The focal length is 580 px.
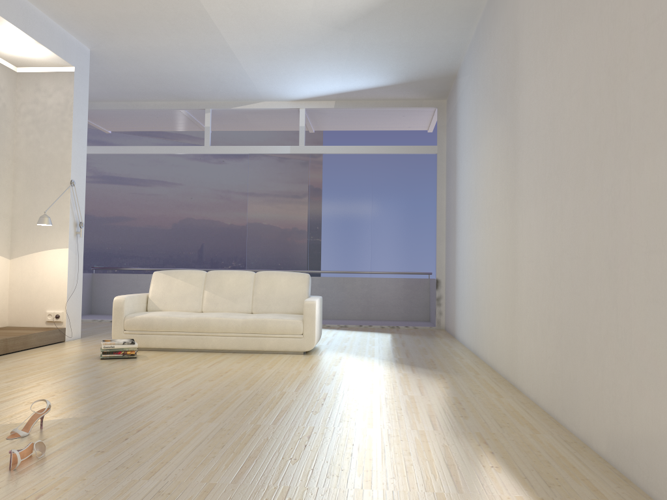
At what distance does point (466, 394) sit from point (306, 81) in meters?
5.57

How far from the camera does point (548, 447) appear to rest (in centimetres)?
285

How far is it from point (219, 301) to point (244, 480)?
435 cm

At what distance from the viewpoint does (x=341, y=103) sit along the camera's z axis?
30.1ft

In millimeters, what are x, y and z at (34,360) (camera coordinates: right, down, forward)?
(-2757, 1017, 5321)

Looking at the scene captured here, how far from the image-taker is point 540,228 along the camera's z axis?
3.76 metres

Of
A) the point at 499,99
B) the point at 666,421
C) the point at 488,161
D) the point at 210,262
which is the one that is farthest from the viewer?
the point at 210,262

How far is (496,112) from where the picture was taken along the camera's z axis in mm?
5207

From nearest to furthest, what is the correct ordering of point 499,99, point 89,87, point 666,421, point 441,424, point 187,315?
point 666,421 → point 441,424 → point 499,99 → point 187,315 → point 89,87

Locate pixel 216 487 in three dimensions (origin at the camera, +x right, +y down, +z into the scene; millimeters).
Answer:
(-456, 929, 2254)

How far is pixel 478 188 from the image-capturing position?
6094 mm

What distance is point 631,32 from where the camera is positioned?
245 cm

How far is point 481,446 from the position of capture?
112 inches

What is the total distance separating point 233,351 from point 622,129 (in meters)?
4.46

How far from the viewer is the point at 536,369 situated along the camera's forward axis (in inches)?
151

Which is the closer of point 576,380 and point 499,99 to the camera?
point 576,380

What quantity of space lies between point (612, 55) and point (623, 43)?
0.39 feet

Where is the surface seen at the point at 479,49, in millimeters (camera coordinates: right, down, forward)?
(1551, -2141, 6155)

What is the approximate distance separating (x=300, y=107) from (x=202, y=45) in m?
2.47

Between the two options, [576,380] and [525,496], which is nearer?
[525,496]

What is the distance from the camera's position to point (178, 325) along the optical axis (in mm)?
6025

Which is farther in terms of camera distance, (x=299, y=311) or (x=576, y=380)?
(x=299, y=311)

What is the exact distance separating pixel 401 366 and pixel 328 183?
4.51 meters
